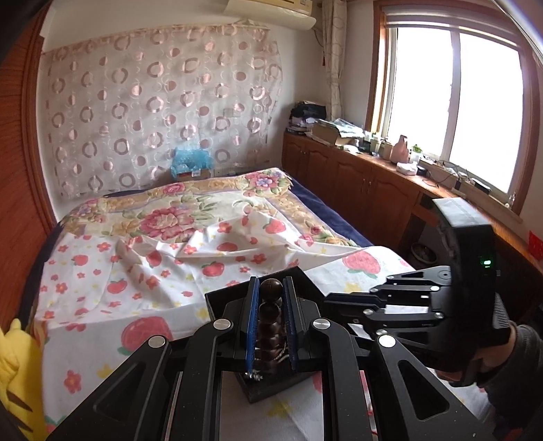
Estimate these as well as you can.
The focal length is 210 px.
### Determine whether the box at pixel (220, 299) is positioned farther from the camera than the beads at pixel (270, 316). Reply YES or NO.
YES.

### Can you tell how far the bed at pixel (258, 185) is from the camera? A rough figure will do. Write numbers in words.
Fifty-two inches.

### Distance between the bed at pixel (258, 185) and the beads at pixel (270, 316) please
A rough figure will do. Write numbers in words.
Forty-nine inches.

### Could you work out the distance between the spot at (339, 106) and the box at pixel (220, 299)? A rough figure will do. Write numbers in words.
Eighty-five inches.

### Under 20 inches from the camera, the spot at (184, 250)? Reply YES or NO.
NO.

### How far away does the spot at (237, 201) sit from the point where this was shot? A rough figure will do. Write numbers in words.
Forty-five inches.

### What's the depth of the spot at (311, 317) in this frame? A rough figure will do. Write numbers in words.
Three inches.

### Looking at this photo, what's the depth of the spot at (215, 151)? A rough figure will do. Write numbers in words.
Seventy-six inches.

